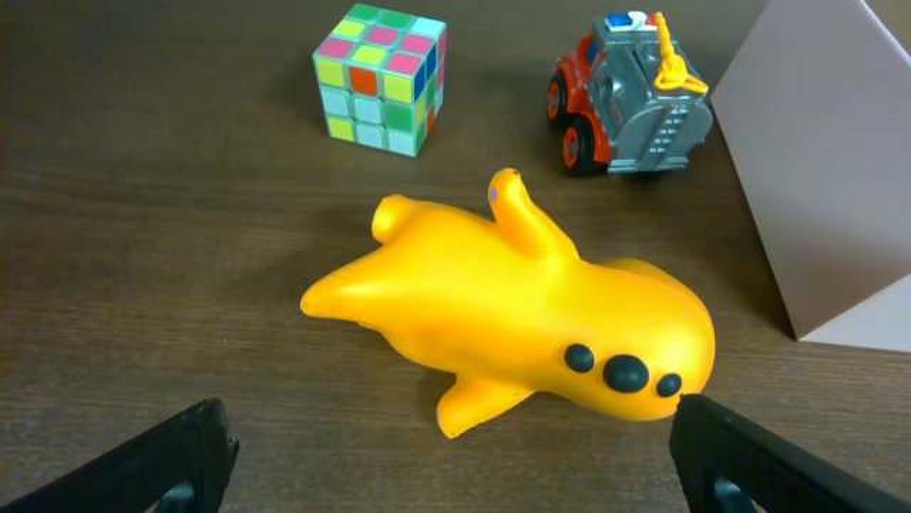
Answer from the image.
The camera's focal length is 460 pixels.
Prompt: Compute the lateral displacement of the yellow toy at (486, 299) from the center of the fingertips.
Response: Right: 0.4 inches

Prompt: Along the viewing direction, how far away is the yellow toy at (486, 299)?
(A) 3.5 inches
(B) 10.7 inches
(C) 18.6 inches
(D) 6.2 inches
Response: (D)

